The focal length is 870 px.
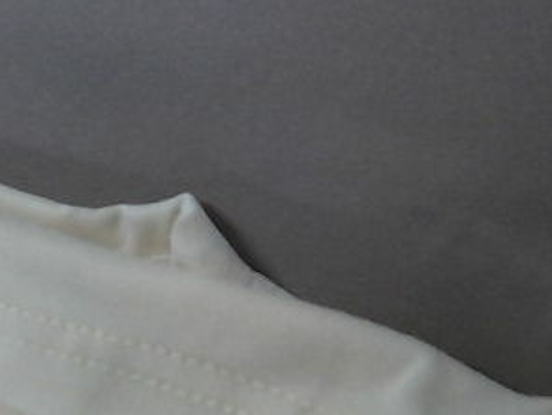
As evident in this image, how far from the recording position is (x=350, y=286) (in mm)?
171

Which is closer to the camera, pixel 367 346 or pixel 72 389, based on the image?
pixel 367 346

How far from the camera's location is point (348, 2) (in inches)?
6.72

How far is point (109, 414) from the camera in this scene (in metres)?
0.178

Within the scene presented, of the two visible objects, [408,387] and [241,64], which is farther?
[241,64]

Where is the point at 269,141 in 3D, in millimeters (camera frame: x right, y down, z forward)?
(-1, -13, 177)

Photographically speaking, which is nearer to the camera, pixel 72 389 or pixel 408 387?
pixel 408 387

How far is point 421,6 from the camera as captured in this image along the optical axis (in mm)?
166

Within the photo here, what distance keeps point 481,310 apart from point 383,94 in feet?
0.148

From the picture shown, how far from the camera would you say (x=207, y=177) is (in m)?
0.182

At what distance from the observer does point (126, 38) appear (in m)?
0.188

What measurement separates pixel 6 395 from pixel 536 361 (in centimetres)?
11.1

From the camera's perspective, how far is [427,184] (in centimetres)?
16.5

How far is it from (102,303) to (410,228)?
0.210ft

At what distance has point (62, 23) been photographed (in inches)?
7.65

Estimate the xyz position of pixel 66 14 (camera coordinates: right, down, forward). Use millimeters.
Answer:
(-47, -43, 194)

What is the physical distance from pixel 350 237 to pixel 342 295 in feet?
0.038

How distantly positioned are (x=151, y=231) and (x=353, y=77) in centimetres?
5.3

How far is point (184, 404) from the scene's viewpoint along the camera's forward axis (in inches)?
6.71

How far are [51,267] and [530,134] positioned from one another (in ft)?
0.327

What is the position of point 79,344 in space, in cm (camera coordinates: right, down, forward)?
(-4.1, 2.8, 18.0)
